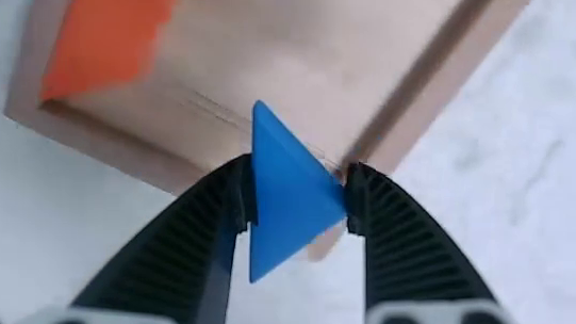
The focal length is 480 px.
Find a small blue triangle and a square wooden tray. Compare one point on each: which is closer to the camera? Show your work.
Small blue triangle: at (301, 204), depth ~ 12.0 cm
Square wooden tray: at (344, 3), depth ~ 14.3 cm
Compare the depths: 12.0 < 14.3
Closer to the camera: small blue triangle
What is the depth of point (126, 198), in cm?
18.3
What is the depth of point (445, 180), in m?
0.17
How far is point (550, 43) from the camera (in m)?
0.15
